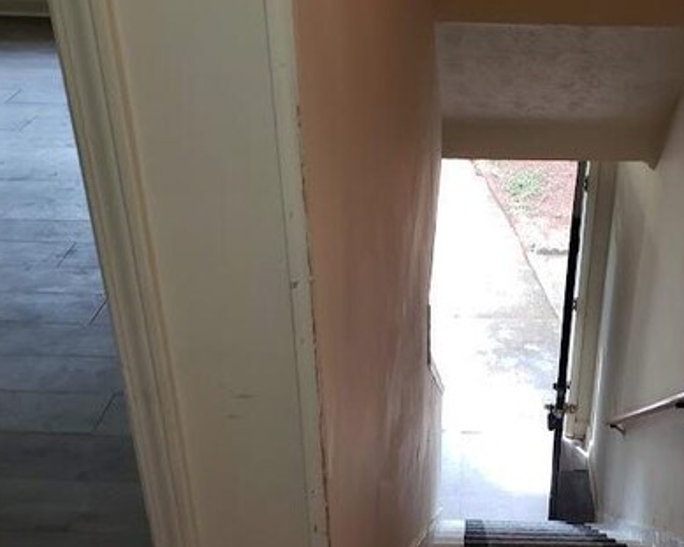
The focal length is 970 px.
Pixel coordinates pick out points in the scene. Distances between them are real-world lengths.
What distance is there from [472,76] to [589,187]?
2366mm

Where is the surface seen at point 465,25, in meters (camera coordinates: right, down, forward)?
(0.44, -0.88, 3.45)

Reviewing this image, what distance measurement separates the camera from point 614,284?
5782 mm

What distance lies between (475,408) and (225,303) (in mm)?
6146

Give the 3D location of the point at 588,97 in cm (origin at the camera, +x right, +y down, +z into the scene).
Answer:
(106, -76, 414)

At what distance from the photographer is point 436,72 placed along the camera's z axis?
12.6ft

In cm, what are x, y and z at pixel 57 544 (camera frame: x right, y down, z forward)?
(-63, 60, 216)

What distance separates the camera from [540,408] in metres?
7.08

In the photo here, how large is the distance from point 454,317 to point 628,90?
13.1 feet

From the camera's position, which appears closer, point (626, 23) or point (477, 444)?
point (626, 23)

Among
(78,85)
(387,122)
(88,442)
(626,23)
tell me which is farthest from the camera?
(626,23)

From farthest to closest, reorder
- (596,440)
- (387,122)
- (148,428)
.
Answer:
(596,440), (387,122), (148,428)

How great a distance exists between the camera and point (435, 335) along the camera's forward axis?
24.8 ft

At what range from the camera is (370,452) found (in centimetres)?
187

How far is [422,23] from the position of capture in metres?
2.96

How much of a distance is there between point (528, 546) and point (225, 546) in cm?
296

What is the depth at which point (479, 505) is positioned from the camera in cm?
635

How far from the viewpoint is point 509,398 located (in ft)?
23.4

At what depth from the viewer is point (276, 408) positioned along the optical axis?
1.12m

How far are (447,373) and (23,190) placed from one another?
13.6 feet

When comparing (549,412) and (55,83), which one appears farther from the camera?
(549,412)

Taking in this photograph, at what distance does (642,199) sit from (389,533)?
113 inches

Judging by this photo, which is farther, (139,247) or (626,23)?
(626,23)
